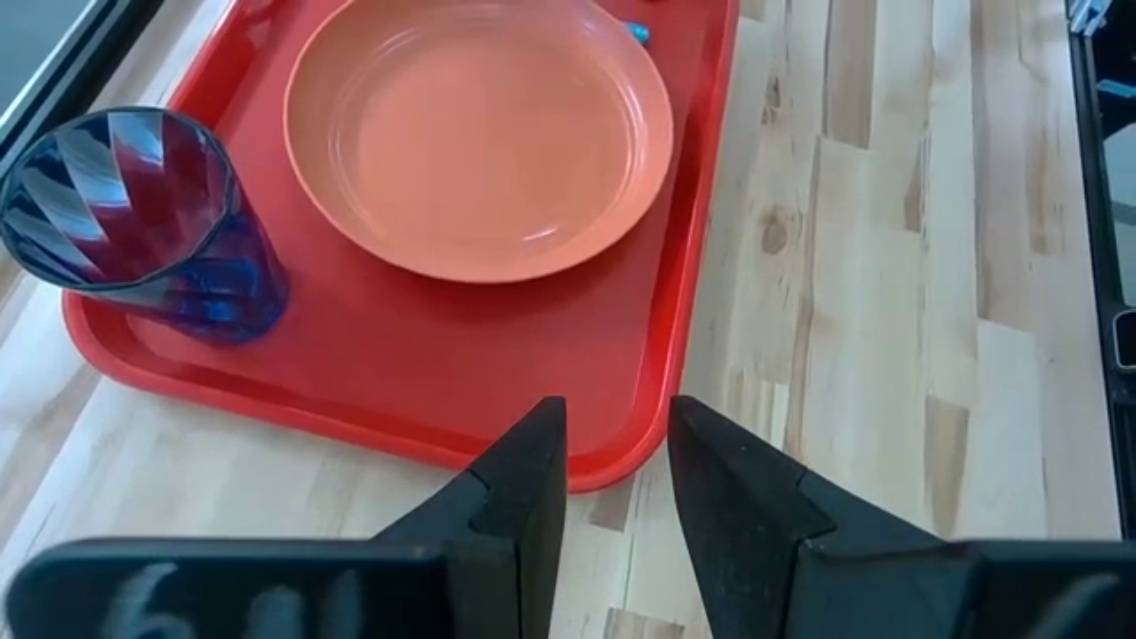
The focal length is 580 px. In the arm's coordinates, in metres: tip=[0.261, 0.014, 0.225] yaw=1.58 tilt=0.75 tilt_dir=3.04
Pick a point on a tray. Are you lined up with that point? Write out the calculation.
Tray: pixel (355, 384)
Going straight down, the gripper lands at: (548, 518)
Gap right in the image: about -0.115 m
Gap up in the image: about 0.074 m
Image right, in the arm's axes = (cos(yaw), sin(yaw)) = (cos(1.58), sin(1.58)) = (-0.009, 1.000)
Image up, in the arm's axes = (-sin(yaw), cos(yaw)) = (-1.000, -0.009)
Move = gap right * image right + gap up * image up = -0.115 * (-0.009, 1.000) + 0.074 * (-1.000, -0.009) = (-0.073, -0.116) m
New position = tip + move = (0.261, 0.014) + (-0.073, -0.116) = (0.188, -0.102) m
Length of the move = sqrt((-0.073)^2 + (-0.116)^2) = 0.137 m
Lined up (within 0.02 m)? 0.137 >= 0.02, so no
